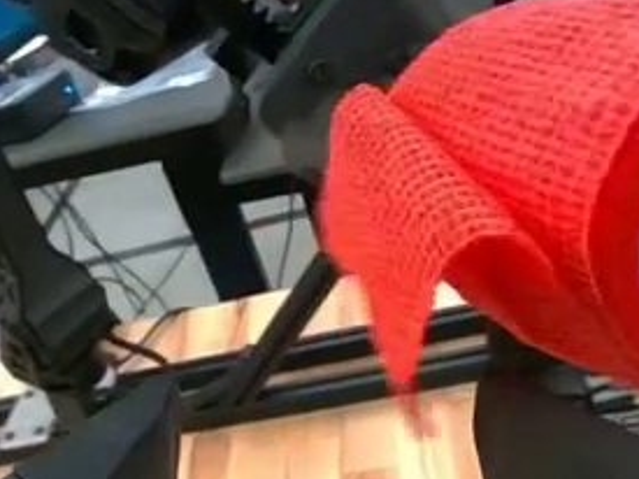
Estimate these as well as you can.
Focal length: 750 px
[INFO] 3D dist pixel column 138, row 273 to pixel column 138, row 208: 52.5cm
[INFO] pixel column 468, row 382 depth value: 59.3cm
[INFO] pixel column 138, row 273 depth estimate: 263.9cm
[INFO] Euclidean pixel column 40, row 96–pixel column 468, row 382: 70.0cm
